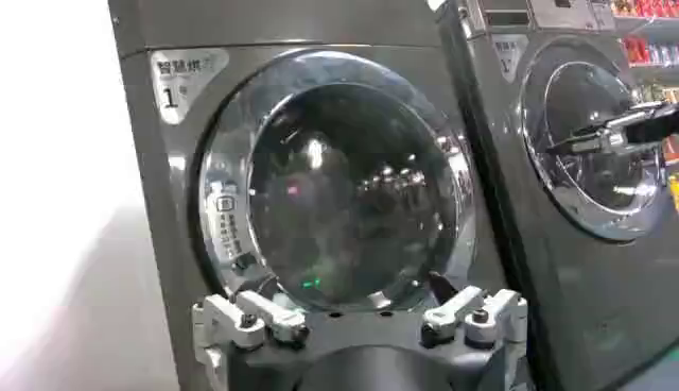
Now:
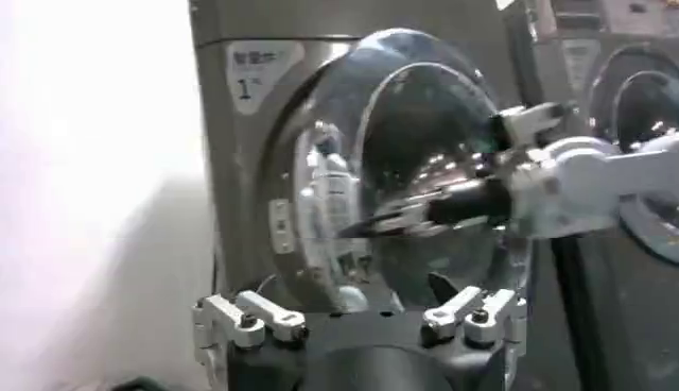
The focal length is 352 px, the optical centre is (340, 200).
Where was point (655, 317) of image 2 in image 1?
[593, 292]
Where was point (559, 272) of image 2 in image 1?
[504, 257]
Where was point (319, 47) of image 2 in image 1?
[246, 53]
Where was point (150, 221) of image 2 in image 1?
[107, 237]
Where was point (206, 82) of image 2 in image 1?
[132, 93]
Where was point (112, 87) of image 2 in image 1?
[58, 103]
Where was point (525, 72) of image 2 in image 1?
[461, 67]
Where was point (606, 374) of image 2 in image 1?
[549, 351]
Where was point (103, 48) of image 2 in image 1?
[44, 63]
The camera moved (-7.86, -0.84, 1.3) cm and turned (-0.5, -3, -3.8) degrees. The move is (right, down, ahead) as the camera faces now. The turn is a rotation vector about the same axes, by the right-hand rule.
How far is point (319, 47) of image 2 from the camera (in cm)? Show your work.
Match in image 1: (246, 53)
Lens distortion: small
Corrected for the turn = (246, 53) rotated by (0.5, 3, 3.8) degrees = (275, 46)
Disparity in x = 275 − 319 = -44 px
Pixels from centre = 275 − 340 = -65 px
Depth = (focal length × move right − pixels from centre × move ahead) ÷ disparity = (352 × (-7.86) − (-65) × 1.3) ÷ (-44) = (-2766.72 − (-84.5)) ÷ (-44) = -2682.22 ÷ (-44) = 61.0 cm
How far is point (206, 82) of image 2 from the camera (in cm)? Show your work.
Match in image 1: (132, 93)
Lens distortion: small
Corrected for the turn = (132, 93) rotated by (0.5, 3, 3.8) degrees = (163, 80)
Disparity in x = 163 − 206 = -43 px
Pixels from centre = 163 − 340 = -177 px
Depth = (focal length × move right − pixels from centre × move ahead) ÷ disparity = (352 × (-7.86) − (-177) × 1.3) ÷ (-43) = (-2766.72 − (-230.1)) ÷ (-43) = -2536.62 ÷ (-43) = 59.0 cm
